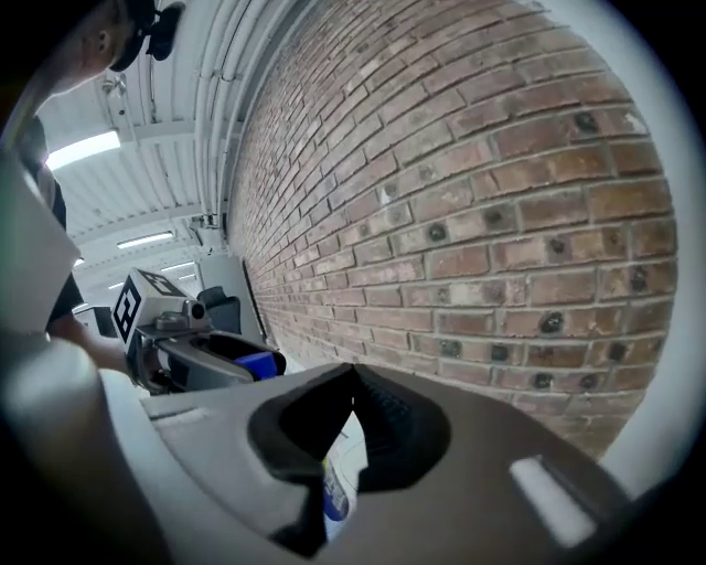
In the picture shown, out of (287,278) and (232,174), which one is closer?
(287,278)

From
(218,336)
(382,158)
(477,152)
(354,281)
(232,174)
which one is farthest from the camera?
(232,174)

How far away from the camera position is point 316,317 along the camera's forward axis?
2.392ft

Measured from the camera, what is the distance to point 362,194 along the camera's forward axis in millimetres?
378

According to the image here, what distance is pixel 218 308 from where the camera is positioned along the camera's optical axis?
1.313 meters

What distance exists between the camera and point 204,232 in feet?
9.040

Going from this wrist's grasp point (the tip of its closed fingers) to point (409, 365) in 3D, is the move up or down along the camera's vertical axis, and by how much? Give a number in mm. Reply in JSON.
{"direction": "down", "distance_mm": 165}

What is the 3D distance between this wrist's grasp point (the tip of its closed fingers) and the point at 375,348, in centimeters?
41.3

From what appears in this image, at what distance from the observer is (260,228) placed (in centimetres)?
104.4

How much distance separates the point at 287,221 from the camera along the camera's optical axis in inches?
27.62

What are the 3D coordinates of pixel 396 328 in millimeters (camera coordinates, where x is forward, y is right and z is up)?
(409, 104, -114)

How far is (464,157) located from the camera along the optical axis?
8.12 inches

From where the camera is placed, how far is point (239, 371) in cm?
10.1

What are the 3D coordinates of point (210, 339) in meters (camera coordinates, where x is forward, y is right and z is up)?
(0.145, -0.162, -0.062)

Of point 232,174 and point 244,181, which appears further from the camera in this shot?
point 232,174

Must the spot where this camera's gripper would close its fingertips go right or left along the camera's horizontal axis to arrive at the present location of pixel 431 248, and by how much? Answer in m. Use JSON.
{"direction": "right", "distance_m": 0.152}

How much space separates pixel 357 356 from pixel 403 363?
19.7cm

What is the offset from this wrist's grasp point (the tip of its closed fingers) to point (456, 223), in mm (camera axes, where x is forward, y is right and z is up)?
(146, 180, 157)

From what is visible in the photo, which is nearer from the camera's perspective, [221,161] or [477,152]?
[477,152]

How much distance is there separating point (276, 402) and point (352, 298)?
453 millimetres

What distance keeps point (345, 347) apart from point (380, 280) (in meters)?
0.336

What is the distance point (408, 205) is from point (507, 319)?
0.911 ft

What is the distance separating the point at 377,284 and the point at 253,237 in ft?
4.345

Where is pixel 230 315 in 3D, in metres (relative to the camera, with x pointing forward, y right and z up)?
(1.332, -1.176, -0.295)

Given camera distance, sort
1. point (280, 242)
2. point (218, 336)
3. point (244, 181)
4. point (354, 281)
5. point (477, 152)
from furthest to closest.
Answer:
point (244, 181), point (280, 242), point (354, 281), point (477, 152), point (218, 336)

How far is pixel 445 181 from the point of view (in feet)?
0.799

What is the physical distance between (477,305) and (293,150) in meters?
0.788
